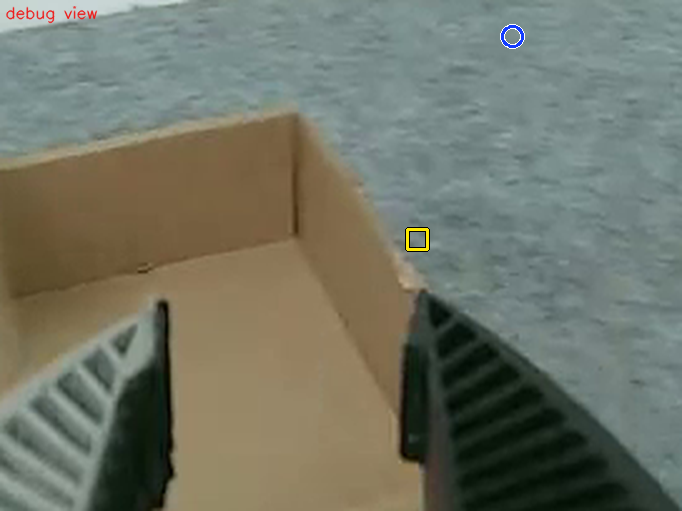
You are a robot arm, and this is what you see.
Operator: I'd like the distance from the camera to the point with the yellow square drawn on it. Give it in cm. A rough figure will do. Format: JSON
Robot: {"value_cm": 41}
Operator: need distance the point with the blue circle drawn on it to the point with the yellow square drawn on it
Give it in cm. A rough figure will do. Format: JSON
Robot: {"value_cm": 14}
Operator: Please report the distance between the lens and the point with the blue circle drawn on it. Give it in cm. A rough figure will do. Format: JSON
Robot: {"value_cm": 51}
